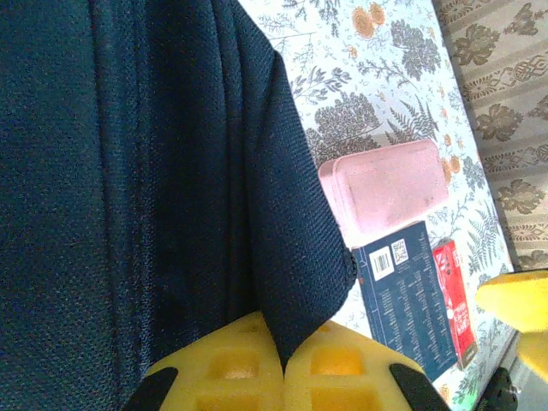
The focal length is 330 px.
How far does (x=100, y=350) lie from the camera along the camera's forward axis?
0.258 feet

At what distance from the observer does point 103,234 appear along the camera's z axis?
0.081 metres

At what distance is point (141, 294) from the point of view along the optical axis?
0.087 m

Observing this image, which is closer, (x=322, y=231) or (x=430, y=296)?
(x=322, y=231)

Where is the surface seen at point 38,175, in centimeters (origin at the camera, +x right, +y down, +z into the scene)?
(-5.5, -0.7, 7.6)

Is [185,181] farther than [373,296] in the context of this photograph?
No

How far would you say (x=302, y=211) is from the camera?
0.242 feet

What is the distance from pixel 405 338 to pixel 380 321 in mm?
46

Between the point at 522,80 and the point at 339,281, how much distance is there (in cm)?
64.9

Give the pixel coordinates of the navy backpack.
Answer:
(129,171)

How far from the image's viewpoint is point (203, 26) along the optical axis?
8.8 centimetres

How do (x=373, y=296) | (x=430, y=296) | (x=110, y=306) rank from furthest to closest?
(x=430, y=296), (x=373, y=296), (x=110, y=306)

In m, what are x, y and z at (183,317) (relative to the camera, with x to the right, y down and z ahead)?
(-0.025, 0.030, 0.090)

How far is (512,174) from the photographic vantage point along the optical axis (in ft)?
1.962

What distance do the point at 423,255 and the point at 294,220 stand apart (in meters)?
0.384

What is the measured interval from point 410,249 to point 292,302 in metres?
0.364

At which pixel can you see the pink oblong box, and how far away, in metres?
(385,183), 0.351 metres

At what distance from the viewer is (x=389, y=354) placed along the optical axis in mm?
67

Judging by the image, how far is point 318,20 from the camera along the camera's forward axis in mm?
370
